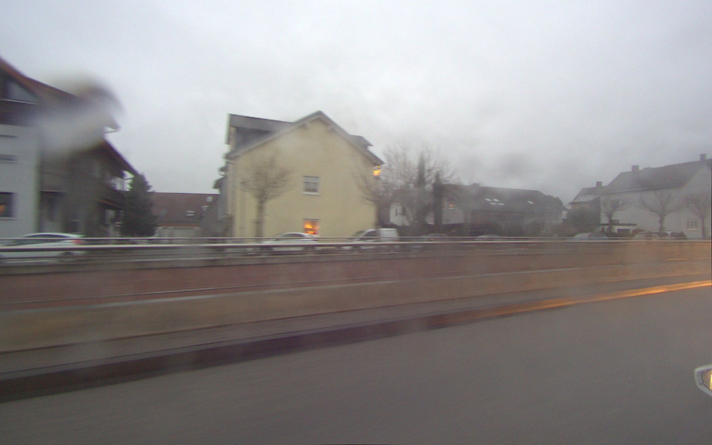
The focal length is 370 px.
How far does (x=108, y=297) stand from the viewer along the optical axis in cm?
1105

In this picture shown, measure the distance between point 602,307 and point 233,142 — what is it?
22421 millimetres

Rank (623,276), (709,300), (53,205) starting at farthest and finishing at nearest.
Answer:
1. (53,205)
2. (623,276)
3. (709,300)

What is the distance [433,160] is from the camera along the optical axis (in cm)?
3414

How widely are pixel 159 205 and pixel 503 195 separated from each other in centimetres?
5505

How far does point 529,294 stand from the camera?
740 centimetres

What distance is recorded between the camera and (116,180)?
1337cm

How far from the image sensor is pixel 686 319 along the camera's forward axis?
608 centimetres

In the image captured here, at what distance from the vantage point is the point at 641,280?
30.5ft

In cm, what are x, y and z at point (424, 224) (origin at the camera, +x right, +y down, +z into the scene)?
(569, -2, 3176)

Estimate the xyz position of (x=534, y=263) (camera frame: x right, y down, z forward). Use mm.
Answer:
(4114, 870, 8523)

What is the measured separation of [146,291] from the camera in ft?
38.0

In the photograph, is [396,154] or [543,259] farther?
[396,154]

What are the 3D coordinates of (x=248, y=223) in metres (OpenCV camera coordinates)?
(-7.04, -0.08, 23.28)

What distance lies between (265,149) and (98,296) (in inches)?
577

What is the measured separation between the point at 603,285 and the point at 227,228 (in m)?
20.2

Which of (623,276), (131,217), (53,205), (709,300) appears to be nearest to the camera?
(709,300)

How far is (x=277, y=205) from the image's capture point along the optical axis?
2415 cm

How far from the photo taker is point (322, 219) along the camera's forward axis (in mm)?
25579

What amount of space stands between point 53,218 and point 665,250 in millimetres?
28923

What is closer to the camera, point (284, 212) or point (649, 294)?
point (649, 294)

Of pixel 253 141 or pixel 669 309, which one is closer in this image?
pixel 669 309

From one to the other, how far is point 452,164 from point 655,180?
3208 centimetres
